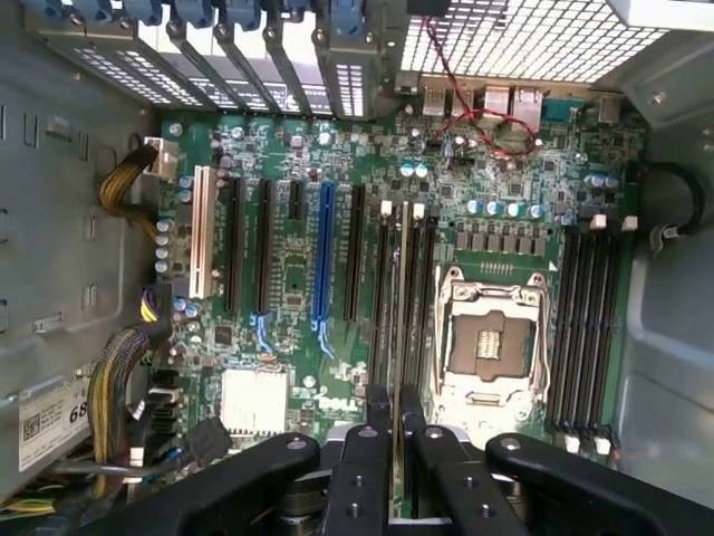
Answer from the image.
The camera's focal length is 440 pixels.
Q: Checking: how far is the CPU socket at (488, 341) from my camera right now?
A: around 29.7 centimetres
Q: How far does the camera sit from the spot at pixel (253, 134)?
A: around 29.3 centimetres
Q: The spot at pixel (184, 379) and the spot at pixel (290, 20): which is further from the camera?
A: the spot at pixel (184, 379)
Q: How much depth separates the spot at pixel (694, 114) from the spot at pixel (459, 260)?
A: around 8.6 centimetres
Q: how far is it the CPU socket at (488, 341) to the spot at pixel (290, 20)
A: around 22.3 centimetres
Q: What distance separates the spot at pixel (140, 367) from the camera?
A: around 29.9 centimetres
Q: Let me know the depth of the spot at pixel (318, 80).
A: around 22.4 centimetres
